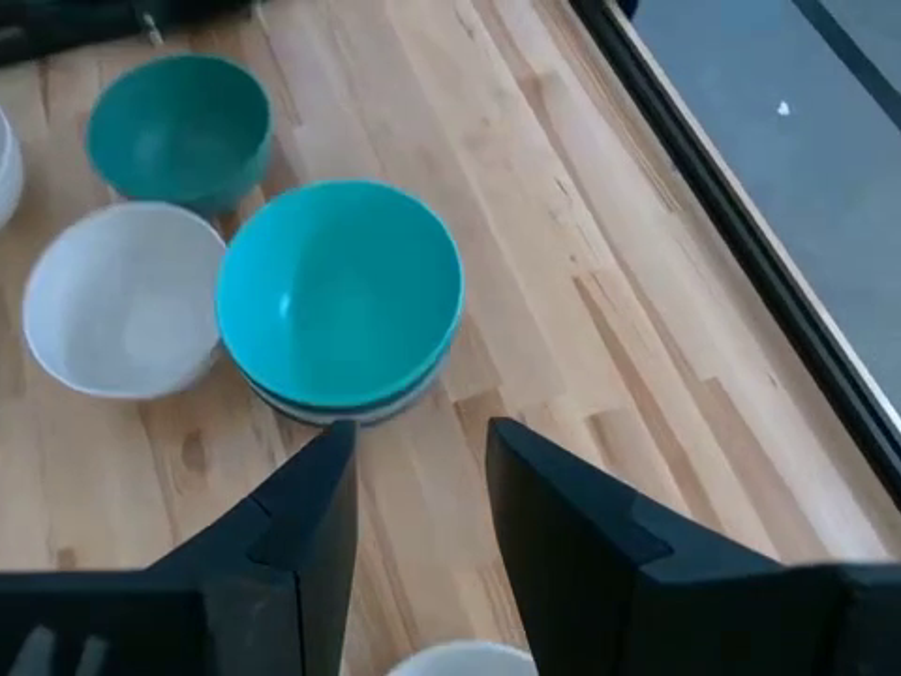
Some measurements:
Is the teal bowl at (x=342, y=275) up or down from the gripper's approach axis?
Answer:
down
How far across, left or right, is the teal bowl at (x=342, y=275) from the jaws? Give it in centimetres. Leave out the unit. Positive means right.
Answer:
-3.0
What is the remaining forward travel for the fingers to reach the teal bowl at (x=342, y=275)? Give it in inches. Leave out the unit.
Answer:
11.8
